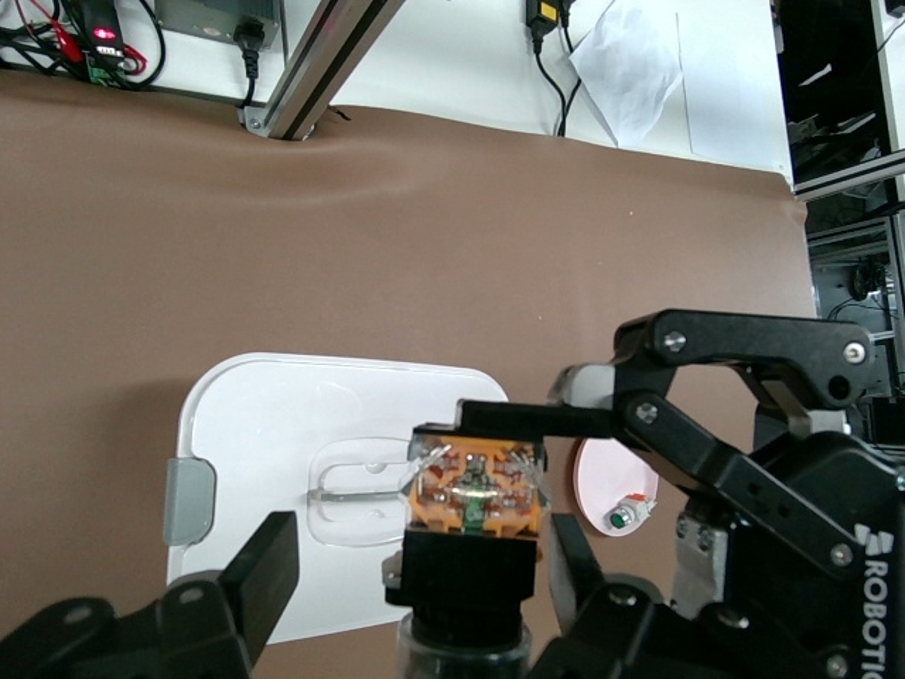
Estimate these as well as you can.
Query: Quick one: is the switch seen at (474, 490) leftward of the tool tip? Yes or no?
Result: No.
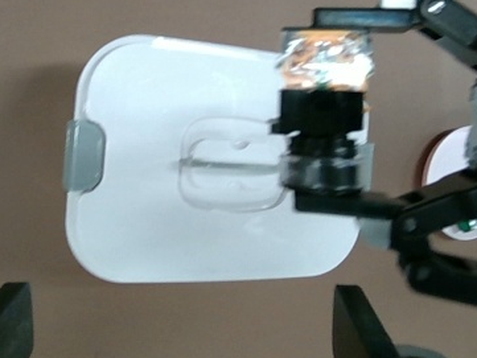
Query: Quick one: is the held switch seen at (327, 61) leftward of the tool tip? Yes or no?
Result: No.
